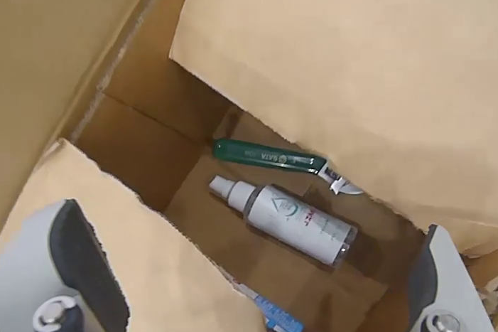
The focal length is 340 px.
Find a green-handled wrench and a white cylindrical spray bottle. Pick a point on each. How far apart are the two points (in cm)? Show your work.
Green-handled wrench: at (241, 152), depth ≈ 32.5 cm
White cylindrical spray bottle: at (304, 227), depth ≈ 28.4 cm
Offset across the image ≈ 8.9 cm
Depth offset = 32.5 - 28.4 = 4.1 cm
Distance = sqrt(offset across the image^2 + depth offset^2) = sqrt(8.9^2 + 4.1^2) = 9.8 cm
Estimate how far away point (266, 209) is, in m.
0.292
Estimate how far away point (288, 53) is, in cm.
18.6
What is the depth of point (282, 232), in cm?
29.2
